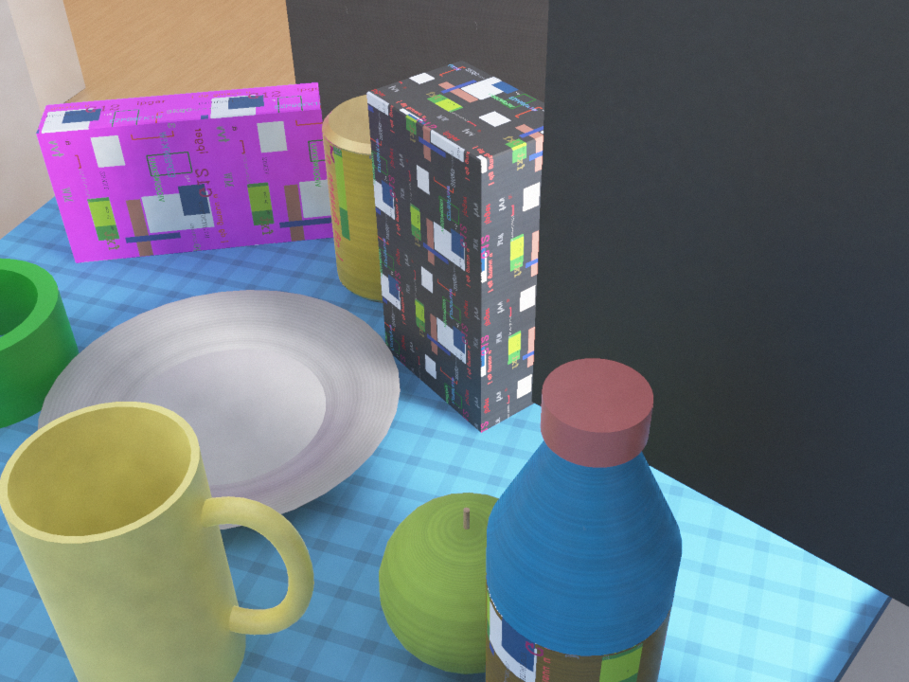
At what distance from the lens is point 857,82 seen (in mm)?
271

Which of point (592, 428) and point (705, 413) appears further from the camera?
point (705, 413)

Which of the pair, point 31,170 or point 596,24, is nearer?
point 596,24

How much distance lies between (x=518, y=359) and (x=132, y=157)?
0.931 feet

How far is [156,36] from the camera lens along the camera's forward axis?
2515 mm

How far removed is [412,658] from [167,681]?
10.1cm

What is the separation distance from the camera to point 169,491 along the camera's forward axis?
0.414 meters

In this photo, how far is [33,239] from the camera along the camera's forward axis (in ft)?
2.265

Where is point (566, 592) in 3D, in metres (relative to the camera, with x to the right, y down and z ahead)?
(0.032, 0.071, 0.285)

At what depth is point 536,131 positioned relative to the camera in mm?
453

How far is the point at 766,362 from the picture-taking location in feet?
1.112

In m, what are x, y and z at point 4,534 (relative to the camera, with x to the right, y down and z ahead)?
(-0.218, 0.094, 0.487)

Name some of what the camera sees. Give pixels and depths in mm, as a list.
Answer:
- plate (249,387): 561 mm
- mug (150,566): 352 mm

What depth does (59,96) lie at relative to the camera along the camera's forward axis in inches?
86.74

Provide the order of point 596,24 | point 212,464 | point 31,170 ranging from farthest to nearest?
point 31,170 > point 212,464 > point 596,24

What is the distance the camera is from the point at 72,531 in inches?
16.00

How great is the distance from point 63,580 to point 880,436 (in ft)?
0.912

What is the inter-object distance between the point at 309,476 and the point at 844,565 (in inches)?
9.88
